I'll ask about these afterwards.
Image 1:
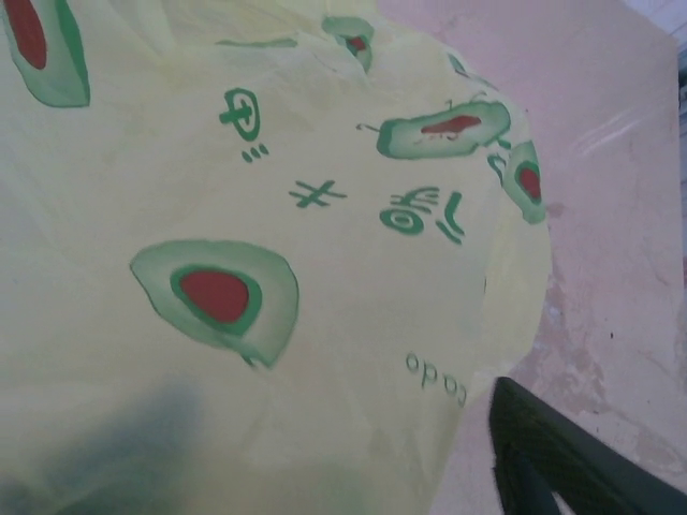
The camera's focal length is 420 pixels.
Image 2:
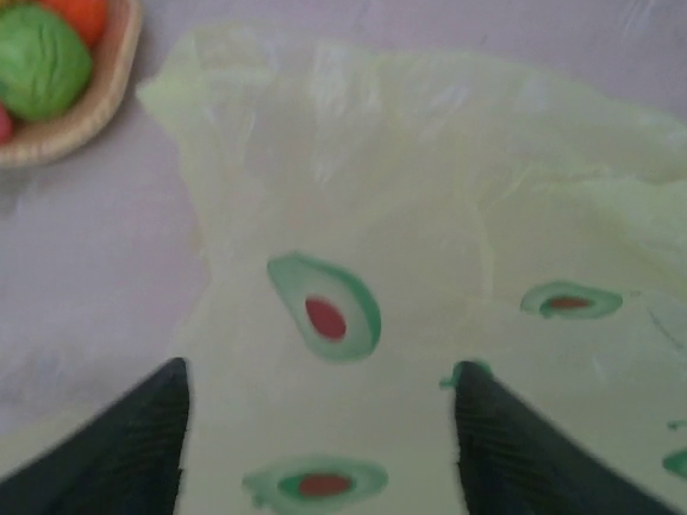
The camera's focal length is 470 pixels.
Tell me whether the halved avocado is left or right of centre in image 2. right
